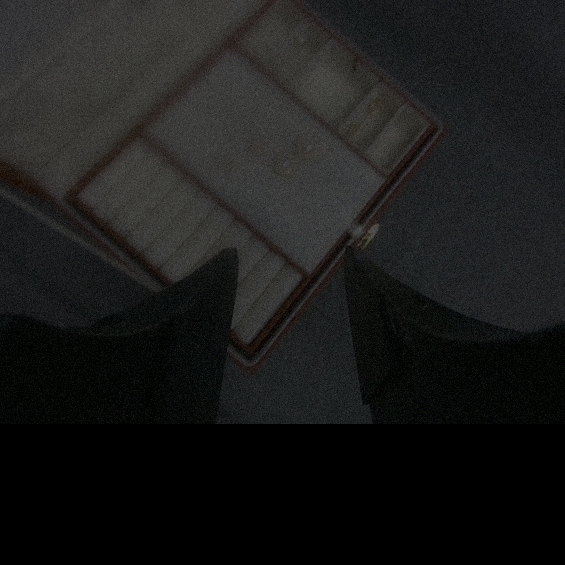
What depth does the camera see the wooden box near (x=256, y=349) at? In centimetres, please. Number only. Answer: 22.1
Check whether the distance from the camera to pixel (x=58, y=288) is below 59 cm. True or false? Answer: true
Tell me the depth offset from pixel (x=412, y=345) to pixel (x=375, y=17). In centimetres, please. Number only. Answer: 27.3
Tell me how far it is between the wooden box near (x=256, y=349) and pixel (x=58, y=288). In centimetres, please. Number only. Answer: 16.6
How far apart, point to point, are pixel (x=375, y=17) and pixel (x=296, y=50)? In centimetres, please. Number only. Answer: 12.9
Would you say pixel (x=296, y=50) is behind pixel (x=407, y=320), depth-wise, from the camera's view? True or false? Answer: true
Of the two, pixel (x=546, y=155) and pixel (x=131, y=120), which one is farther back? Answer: pixel (x=546, y=155)
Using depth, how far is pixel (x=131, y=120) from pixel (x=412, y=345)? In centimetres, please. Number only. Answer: 22.4
